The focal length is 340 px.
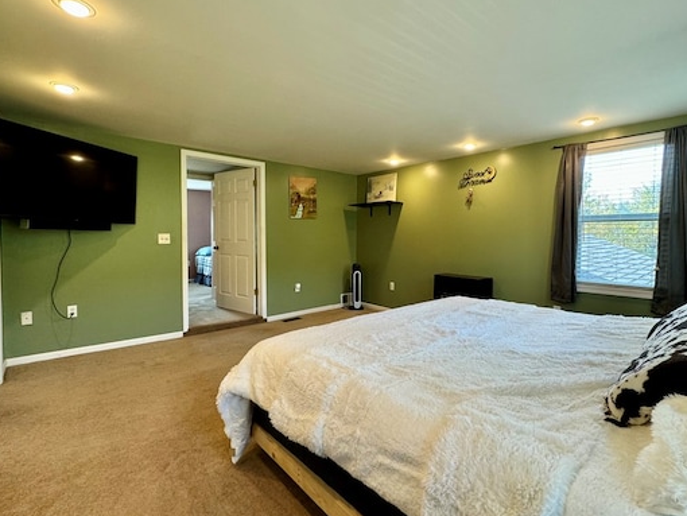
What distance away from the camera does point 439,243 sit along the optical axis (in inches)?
188

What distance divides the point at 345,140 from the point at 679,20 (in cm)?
288

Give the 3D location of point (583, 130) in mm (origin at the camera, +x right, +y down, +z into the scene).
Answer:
(2464, -1307, 3254)

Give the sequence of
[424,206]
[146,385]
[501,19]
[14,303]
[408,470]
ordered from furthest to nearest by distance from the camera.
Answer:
1. [424,206]
2. [14,303]
3. [146,385]
4. [501,19]
5. [408,470]

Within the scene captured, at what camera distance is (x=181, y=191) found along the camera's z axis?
4313 millimetres

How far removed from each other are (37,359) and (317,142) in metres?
3.55

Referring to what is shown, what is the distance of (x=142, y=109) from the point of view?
3099 millimetres

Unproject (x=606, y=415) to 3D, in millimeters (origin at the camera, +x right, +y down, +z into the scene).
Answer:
(767, 455, 948)

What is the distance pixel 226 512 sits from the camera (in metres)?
1.61

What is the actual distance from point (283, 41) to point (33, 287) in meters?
3.43

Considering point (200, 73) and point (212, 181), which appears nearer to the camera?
point (200, 73)

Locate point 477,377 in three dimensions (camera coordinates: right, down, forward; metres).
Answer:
(0.52, 0.45, 1.28)

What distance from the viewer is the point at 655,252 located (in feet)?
9.73

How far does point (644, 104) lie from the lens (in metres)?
2.58

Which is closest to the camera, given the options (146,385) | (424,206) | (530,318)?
(530,318)

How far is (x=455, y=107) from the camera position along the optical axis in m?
2.83

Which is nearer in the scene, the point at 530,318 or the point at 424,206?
the point at 530,318

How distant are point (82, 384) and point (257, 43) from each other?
9.72 ft

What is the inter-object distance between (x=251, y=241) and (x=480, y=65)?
385cm

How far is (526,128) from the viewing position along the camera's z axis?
328cm

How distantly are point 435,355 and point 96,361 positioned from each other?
3464mm

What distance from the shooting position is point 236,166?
5263 millimetres

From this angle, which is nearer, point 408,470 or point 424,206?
point 408,470
